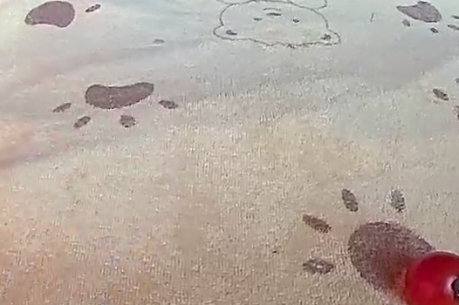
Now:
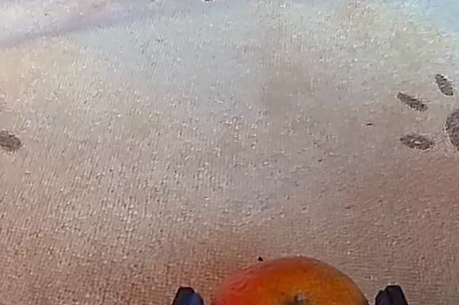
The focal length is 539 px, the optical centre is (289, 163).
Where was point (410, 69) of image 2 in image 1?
[317, 188]
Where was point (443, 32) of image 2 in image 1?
[352, 141]
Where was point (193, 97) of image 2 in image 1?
[114, 235]
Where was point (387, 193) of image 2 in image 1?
out of view
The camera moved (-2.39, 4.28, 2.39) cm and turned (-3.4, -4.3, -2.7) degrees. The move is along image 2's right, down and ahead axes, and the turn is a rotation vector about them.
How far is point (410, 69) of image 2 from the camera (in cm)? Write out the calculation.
Same point in image 1: (317, 188)
Lens distortion: small
Corrected for the turn = (317, 188) rotated by (3.4, 4.3, 2.7) degrees = (357, 158)
Shift in y = 158 - 69 = 89 px
Pixels from centre = 158 - 163 = -5 px
Depth = (focal length * move down - pixels from centre * move ahead) / shift = (539 * 4.28 - (-5) * 2.39) / 89 = (2306.92 - (-11.95)) / 89 = 2318.87 / 89 = 26.1 cm
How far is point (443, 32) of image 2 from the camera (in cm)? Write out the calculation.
Same point in image 1: (352, 141)
Lens distortion: too large to triangulate
Depth by eye: about 28.0 cm
